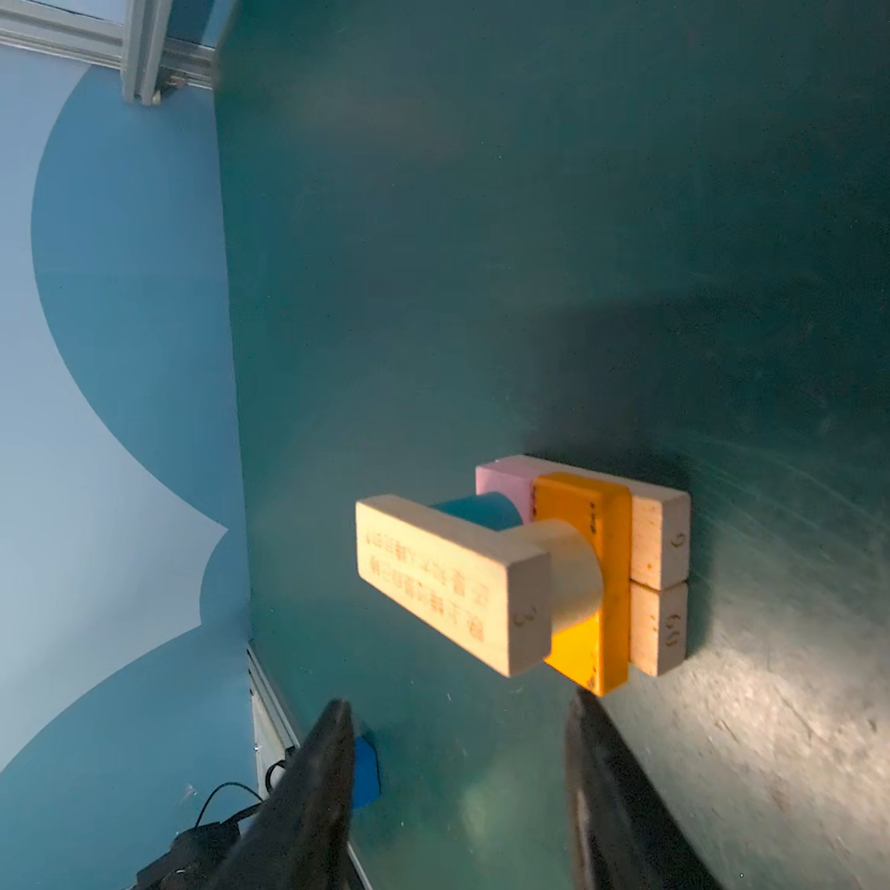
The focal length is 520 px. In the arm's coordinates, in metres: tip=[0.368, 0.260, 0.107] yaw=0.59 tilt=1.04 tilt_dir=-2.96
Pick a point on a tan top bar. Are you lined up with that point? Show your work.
Tan top bar: pixel (445, 579)
Where the gripper would land if lowered straight down: (727, 593)
Error right in the picture ≈ -0.031 m
Error up in the picture ≈ 0.010 m
Picture right, in the arm's axes = (cos(yaw), sin(yaw)) = (cos(0.59), sin(0.59)) = (0.831, 0.556)
Picture up, in the arm's axes = (-sin(yaw), cos(yaw)) = (-0.556, 0.831)
Move = error right · picture right + error up · picture up = -0.031 · (0.831, 0.556) + 0.010 · (-0.556, 0.831) = (-0.031, -0.009) m
Target = tip + move = (0.368, 0.260) + (-0.031, -0.009) = (0.337, 0.251) m
Distance to move = √((-0.031)² + (-0.009)²) = 0.032 m
Lined up (within 0.02 m)? 0.032 ≥ 0.02, so no
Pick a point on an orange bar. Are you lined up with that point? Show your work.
Orange bar: pixel (614, 597)
Where the gripper would land if lowered straight down: (727, 593)
Error right in the picture ≈ -0.021 m
Error up in the picture ≈ -0.004 m
Picture right, in the arm's axes = (cos(yaw), sin(yaw)) = (cos(0.59), sin(0.59)) = (0.831, 0.556)
Picture up, in the arm's axes = (-sin(yaw), cos(yaw)) = (-0.556, 0.831)
Move = error right · picture right + error up · picture up = -0.021 · (0.831, 0.556) + (-0.004) · (-0.556, 0.831) = (-0.015, -0.015) m
Target = tip + move = (0.368, 0.260) + (-0.015, -0.015) = (0.353, 0.245) m
Distance to move = √((-0.015)² + (-0.015)²) = 0.021 m
Lined up (within 0.02 m)? 0.021 ≥ 0.02, so no
